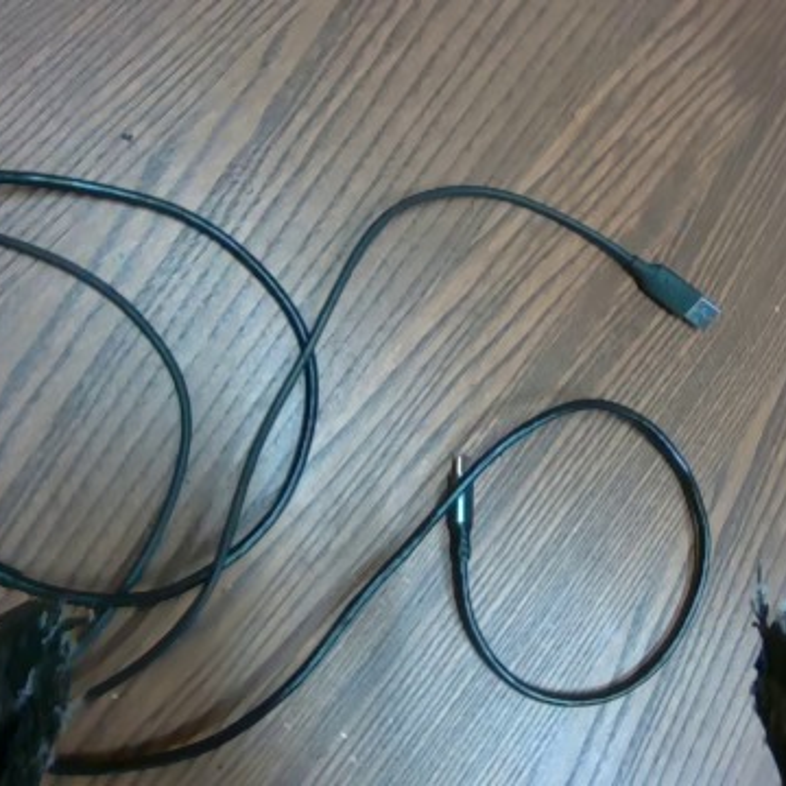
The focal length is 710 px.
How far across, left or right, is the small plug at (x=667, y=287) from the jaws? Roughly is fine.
right: 11 centimeters
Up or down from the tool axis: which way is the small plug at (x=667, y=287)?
down
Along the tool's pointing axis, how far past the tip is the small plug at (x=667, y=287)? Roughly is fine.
around 25 centimeters
